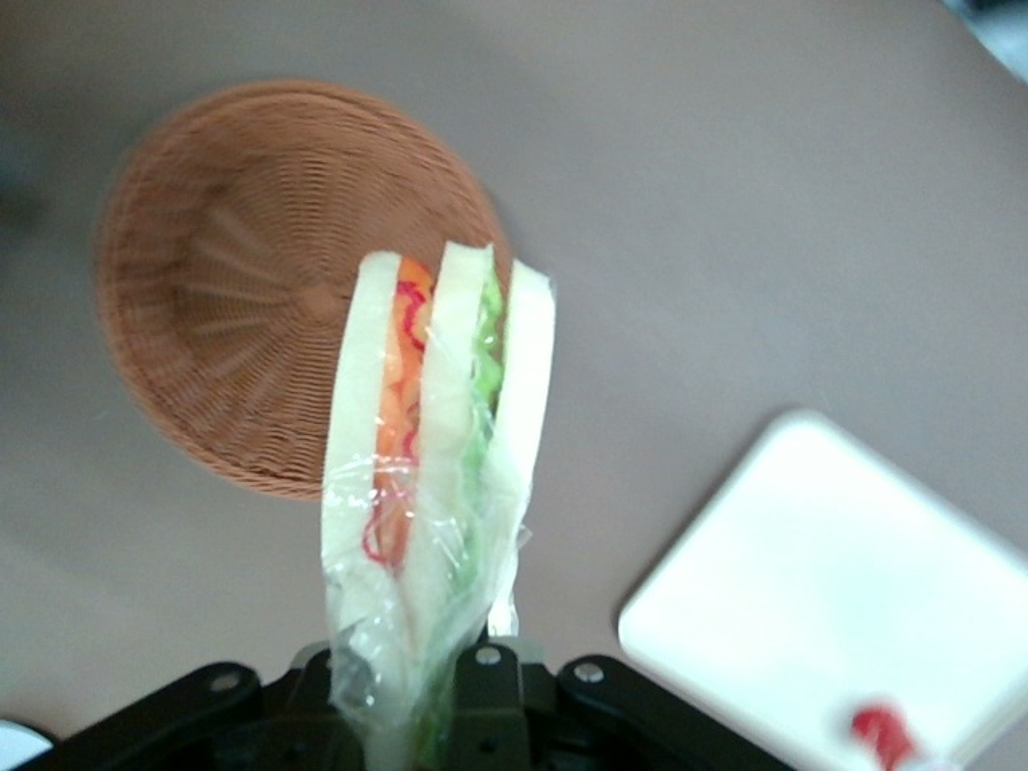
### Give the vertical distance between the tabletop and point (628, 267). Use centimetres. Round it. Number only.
0

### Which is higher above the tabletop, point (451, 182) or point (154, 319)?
point (451, 182)

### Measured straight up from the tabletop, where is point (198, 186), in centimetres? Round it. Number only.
2

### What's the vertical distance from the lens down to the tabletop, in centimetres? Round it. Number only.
50

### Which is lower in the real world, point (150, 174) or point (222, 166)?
point (222, 166)

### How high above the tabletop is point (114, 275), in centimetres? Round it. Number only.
5

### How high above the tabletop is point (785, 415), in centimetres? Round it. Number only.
0

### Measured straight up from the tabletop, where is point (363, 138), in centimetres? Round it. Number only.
4

